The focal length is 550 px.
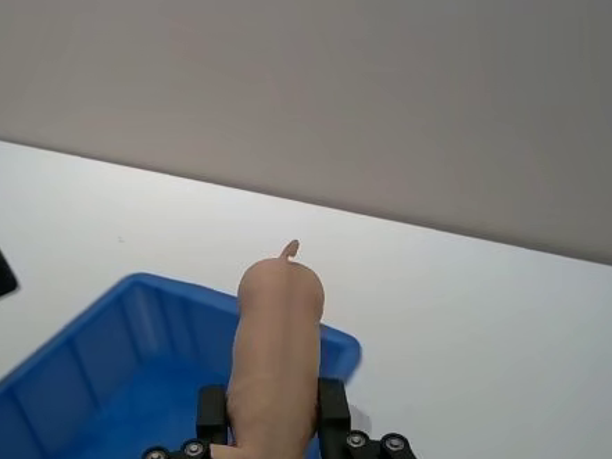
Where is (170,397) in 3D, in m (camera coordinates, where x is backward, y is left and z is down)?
(-0.364, 0.094, 0.116)

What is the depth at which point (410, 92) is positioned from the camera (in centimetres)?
48.1

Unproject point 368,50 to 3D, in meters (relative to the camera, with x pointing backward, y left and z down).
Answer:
(-0.481, -0.052, -0.152)

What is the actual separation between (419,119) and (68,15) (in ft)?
1.386

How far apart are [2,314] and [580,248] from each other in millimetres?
500

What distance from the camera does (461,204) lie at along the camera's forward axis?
0.510 meters

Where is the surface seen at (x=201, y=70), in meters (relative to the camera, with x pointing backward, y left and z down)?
(-0.570, 0.109, -0.166)

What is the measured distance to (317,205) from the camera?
1.905 ft

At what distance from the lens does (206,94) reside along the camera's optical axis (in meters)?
0.584

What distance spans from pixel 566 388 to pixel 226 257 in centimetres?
29.4

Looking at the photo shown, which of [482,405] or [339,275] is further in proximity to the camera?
[339,275]

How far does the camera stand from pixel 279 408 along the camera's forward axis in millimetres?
156

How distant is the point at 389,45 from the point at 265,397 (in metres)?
0.381

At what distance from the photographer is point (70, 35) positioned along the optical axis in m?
0.635

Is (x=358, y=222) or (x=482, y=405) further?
(x=358, y=222)

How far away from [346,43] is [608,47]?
0.197m

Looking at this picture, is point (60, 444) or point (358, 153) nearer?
point (60, 444)

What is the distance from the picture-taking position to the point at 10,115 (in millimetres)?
780

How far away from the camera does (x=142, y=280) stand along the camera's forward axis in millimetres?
367

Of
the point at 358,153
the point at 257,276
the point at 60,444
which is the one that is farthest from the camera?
the point at 358,153

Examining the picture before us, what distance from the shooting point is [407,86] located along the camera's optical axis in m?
0.480

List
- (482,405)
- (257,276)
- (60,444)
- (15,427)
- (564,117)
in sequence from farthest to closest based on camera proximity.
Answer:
(564,117) → (482,405) → (60,444) → (15,427) → (257,276)

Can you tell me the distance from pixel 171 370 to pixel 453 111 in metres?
0.309
